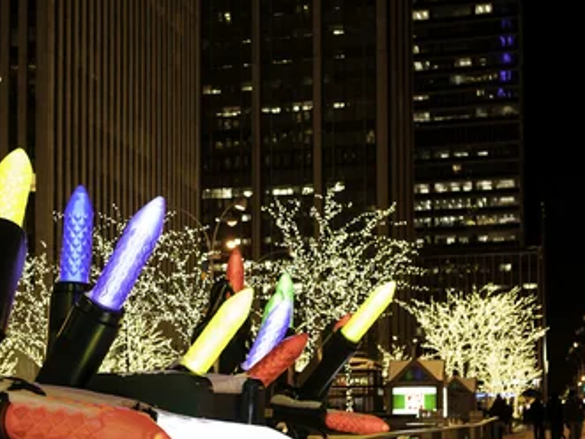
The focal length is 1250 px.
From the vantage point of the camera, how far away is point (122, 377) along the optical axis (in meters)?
14.1

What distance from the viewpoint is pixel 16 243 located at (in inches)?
418

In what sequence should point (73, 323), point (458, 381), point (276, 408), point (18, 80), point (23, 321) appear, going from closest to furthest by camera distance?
1. point (73, 323)
2. point (276, 408)
3. point (458, 381)
4. point (23, 321)
5. point (18, 80)

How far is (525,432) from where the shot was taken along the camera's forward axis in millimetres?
51965

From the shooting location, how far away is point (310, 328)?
50159 millimetres

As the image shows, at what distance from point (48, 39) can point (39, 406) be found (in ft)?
234

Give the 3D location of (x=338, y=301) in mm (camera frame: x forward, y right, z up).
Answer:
(57347, 2096, -3766)

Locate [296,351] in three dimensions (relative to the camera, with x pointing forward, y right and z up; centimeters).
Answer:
(1767, 5, -186)

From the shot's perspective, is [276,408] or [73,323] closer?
[73,323]

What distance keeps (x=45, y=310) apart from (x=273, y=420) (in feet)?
133

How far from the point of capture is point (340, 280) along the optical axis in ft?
163

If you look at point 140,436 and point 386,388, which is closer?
point 140,436

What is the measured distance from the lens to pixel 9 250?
34.4ft

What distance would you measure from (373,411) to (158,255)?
45.4 meters

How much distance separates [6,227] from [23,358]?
57214 mm

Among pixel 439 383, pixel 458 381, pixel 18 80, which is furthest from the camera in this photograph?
pixel 18 80

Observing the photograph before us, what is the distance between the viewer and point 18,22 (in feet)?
256

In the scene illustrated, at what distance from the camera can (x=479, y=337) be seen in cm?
7434

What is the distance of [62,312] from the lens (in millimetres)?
14399

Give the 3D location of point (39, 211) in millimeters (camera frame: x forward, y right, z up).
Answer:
(74669, -15268, 480)

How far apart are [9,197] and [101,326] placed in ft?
5.39

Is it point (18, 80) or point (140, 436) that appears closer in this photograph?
point (140, 436)

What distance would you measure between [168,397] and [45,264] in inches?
2246
